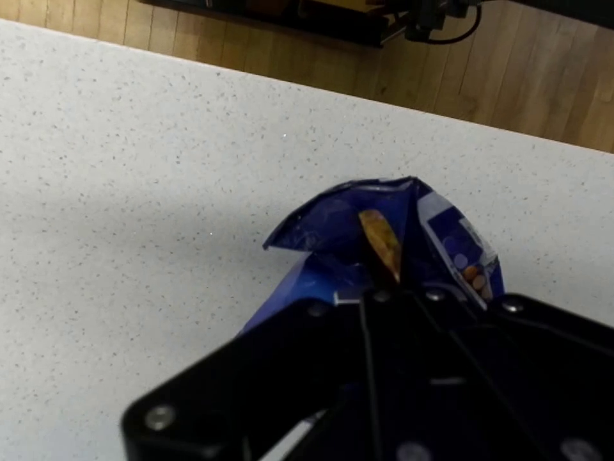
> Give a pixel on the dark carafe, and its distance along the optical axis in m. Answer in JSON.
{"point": null, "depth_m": null}
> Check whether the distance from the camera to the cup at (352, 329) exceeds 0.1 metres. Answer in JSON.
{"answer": null}
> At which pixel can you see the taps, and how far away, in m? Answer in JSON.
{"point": null, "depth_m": null}
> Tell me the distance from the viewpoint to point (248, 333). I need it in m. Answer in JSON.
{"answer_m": 0.112}
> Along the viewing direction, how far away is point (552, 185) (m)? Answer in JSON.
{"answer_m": 0.432}
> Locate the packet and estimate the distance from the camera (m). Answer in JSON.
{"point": [325, 220], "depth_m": 0.165}
